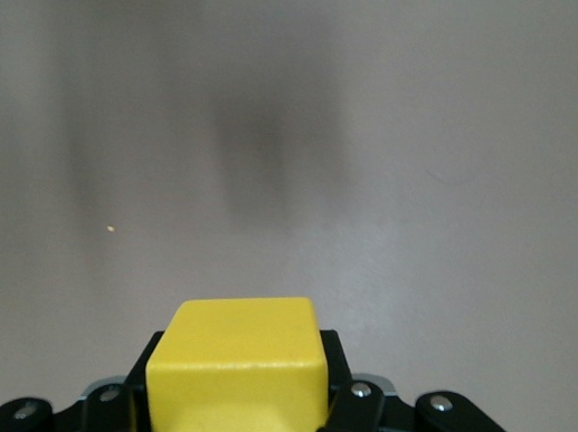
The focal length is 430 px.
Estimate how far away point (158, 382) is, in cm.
11.7
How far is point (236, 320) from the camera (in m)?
0.143
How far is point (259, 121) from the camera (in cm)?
38.1
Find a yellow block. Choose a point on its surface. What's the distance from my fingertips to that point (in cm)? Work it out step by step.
Where the fingertips would meet: at (245, 351), depth ~ 16.4 cm
Yellow block: at (238, 378), depth ~ 11.6 cm
Ahead = object depth - fingertip depth = 11.6 - 16.4 = -4.8 cm
Right of the fingertips ~ 0.1 cm
Down from the fingertips ~ -1.0 cm
Distance = sqrt(ahead**2 + right**2 + down**2) = sqrt((-4.8)**2 + 0.1**2 + (-1.0)**2) = 4.9 cm
